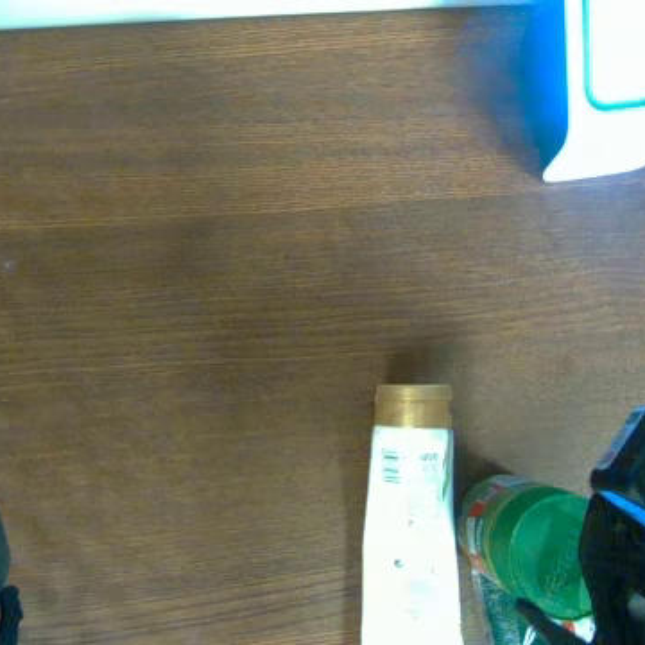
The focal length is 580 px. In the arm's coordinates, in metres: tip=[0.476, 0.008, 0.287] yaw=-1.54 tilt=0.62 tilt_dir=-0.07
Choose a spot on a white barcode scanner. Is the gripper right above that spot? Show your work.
White barcode scanner: pixel (611, 72)
Going straight down, the gripper lands at: (265, 444)
Gap right in the picture ≈ 0.211 m
Gap up in the picture ≈ 0.231 m
Picture right, in the arm's axes = (cos(yaw), sin(yaw)) = (cos(-1.54), sin(-1.54)) = (0.031, -1.000)
Picture up, in the arm's axes = (-sin(yaw), cos(yaw)) = (1.000, 0.031)
Move = gap right * picture right + gap up * picture up = 0.211 * (0.031, -1.000) + 0.231 * (1.000, 0.031) = (0.238, -0.204) m
Goal = tip + move = (0.476, 0.008) + (0.238, -0.204) = (0.714, -0.196) m
Distance to move = sqrt(0.238^2 + (-0.204)^2) = 0.313 m
Lined up (within 0.02 m)? 0.313 >= 0.02, so no
